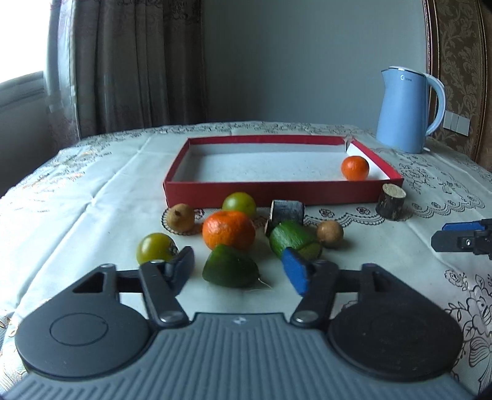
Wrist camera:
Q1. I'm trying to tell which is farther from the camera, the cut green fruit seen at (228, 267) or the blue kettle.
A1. blue kettle

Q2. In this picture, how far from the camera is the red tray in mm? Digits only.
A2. 363

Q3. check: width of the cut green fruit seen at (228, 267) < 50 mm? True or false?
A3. true

